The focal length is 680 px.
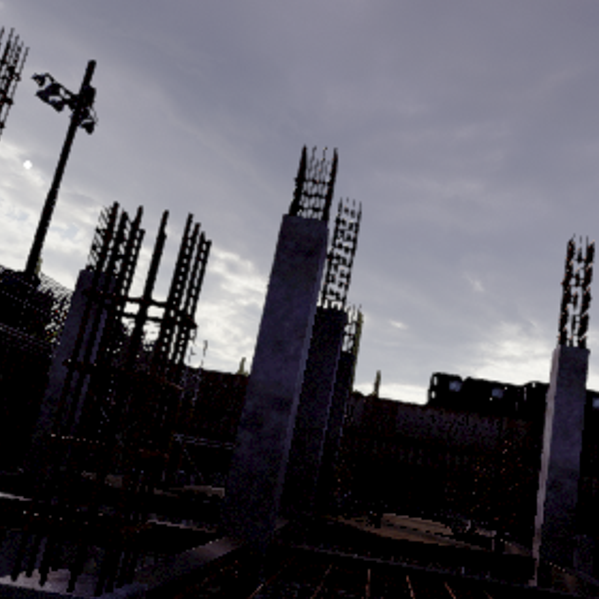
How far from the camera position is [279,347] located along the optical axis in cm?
883

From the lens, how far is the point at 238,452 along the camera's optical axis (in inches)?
337

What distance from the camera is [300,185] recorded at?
976 cm

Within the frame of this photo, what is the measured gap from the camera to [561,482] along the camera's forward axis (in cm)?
1261

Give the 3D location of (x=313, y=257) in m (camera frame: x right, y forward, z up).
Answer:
(0.24, 9.08, 0.55)

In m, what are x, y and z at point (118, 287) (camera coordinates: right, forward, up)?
(-0.98, 3.96, 0.06)

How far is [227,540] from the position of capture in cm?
799

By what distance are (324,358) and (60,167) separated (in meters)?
17.0

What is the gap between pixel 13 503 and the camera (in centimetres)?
900

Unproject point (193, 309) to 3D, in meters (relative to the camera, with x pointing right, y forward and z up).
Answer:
(-0.63, 4.34, -0.06)

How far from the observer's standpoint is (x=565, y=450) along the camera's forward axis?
41.8ft

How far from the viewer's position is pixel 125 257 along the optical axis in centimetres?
401

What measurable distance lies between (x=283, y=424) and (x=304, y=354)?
3.31ft

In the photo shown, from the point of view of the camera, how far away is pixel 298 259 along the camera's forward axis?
910 centimetres
